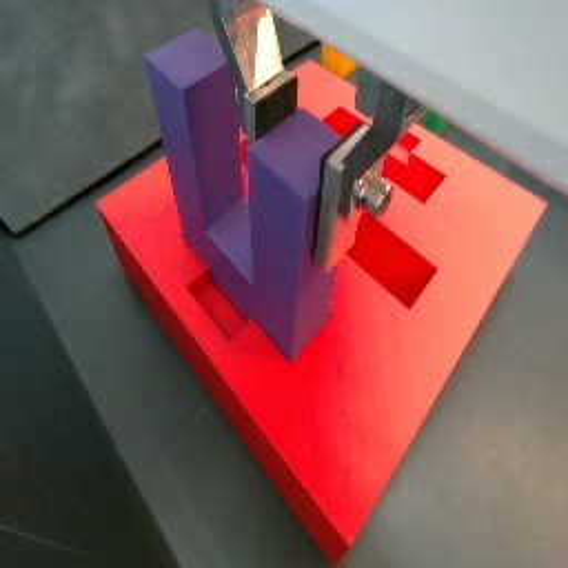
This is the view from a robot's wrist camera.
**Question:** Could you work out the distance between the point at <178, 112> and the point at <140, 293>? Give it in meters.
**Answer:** about 0.139m

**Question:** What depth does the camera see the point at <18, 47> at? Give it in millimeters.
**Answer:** about 304mm

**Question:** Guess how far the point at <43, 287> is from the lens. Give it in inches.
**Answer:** about 11.1in

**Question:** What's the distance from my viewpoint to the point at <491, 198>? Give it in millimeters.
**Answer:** about 247mm

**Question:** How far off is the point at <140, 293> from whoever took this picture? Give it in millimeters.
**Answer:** about 271mm

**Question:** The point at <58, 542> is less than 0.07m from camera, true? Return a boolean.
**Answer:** false

